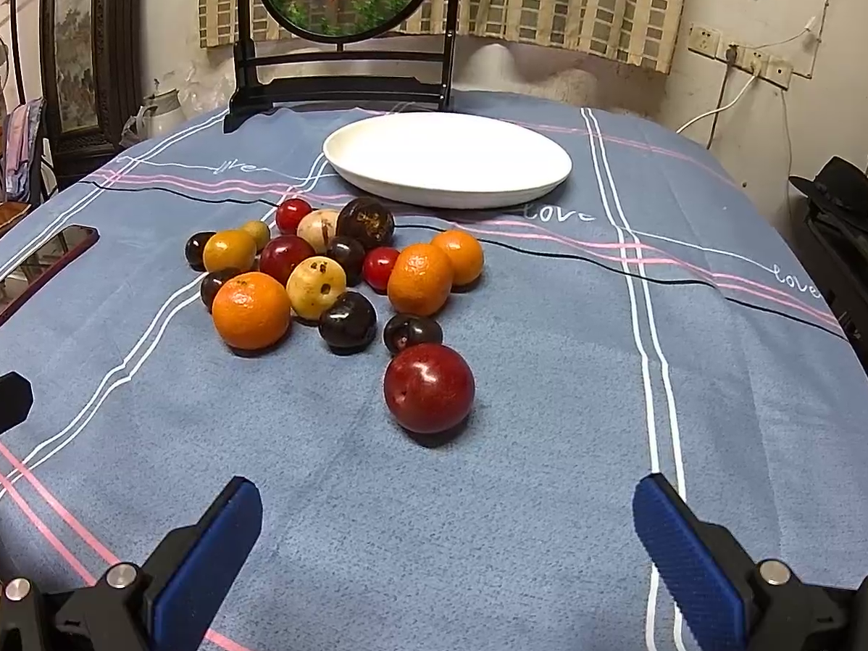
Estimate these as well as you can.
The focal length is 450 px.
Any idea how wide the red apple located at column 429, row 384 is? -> 0.041 m
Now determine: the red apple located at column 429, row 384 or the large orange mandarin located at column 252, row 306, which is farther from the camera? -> the large orange mandarin
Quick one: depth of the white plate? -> 0.462 m
